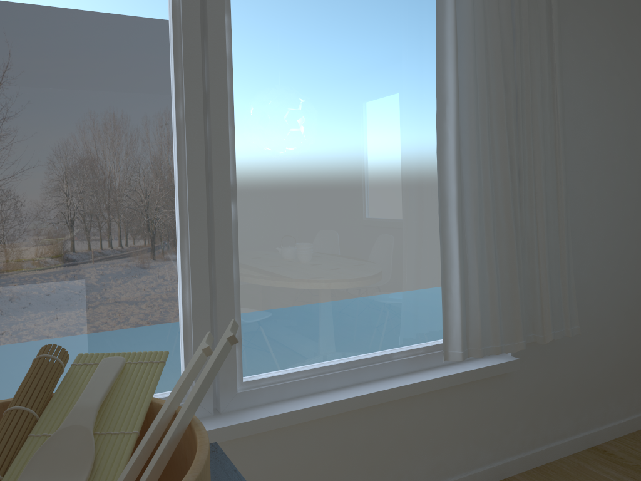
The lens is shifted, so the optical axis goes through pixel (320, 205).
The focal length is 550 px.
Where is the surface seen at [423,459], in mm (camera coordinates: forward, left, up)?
(2299, -427, -1053)

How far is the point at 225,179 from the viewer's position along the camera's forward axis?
77.0 inches

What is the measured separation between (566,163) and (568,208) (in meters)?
0.21

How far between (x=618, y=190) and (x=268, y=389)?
2.07 metres

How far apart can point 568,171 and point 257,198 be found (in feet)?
4.95

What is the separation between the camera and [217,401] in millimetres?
1985

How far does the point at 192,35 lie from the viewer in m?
1.90

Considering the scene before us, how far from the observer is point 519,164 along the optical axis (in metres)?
2.42

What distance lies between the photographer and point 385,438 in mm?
2210

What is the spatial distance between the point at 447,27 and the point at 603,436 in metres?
2.18

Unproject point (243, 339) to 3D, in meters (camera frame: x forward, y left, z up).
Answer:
(2.03, 0.28, -0.49)

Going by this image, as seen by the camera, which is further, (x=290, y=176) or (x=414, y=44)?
(x=414, y=44)

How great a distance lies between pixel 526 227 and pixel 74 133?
6.12 ft

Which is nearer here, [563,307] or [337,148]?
[337,148]

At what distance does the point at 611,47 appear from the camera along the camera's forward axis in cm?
284

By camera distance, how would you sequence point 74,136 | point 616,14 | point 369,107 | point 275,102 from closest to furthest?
1. point 74,136
2. point 275,102
3. point 369,107
4. point 616,14

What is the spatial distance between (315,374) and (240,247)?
23.2 inches

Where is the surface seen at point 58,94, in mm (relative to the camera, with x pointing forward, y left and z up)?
(1737, 821, 347)

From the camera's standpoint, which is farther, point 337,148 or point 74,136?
point 337,148

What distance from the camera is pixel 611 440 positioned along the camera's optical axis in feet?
9.33

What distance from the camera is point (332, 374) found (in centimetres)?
216

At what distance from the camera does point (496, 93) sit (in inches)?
92.8

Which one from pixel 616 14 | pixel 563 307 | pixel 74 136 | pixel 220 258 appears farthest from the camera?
pixel 616 14
